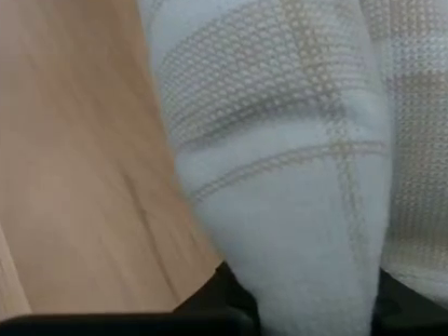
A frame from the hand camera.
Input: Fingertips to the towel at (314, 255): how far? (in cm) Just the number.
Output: 4.3
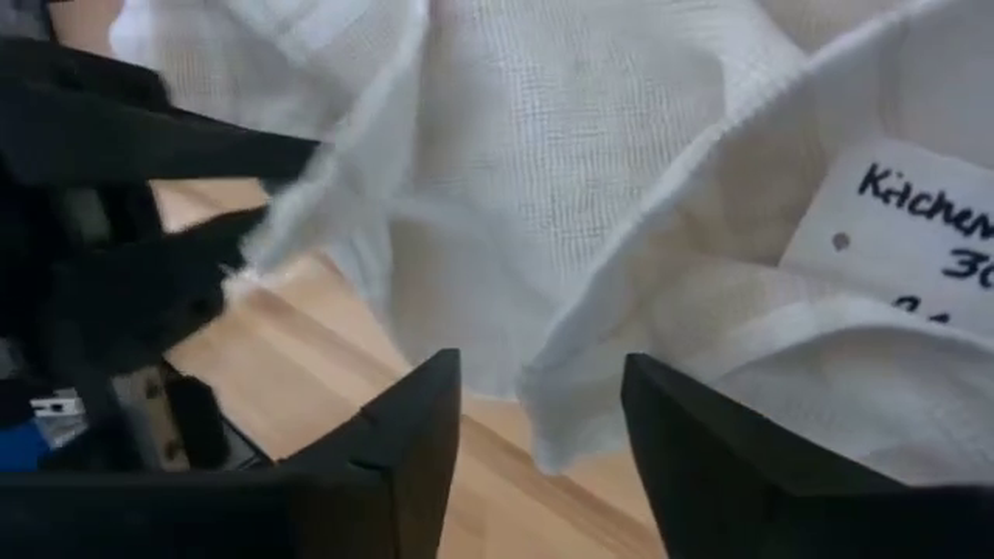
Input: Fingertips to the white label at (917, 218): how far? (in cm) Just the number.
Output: 8.3
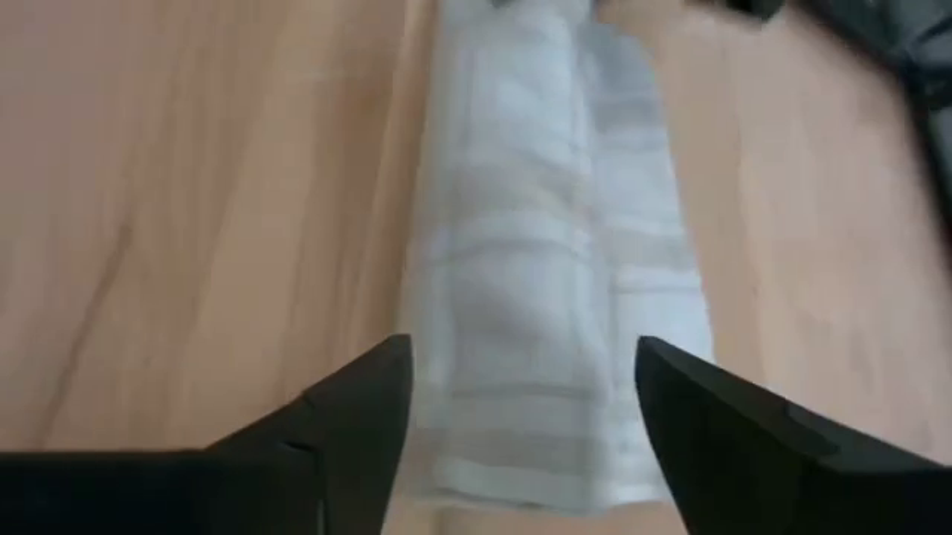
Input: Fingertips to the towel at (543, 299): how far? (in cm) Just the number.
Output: 4.6
